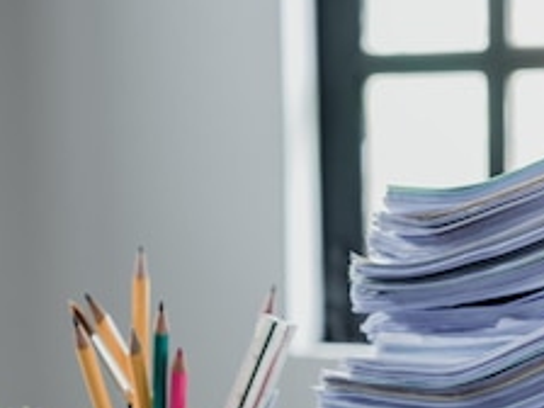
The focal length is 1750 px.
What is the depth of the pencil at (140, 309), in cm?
99.9
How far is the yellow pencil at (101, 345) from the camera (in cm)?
102.4
